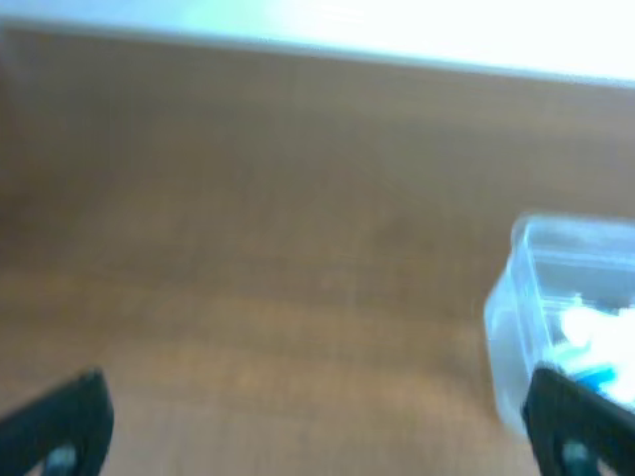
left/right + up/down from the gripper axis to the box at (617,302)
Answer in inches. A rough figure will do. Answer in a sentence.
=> It's 10in to the right and 5in down.
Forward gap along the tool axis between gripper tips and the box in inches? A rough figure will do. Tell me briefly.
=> 9in forward.
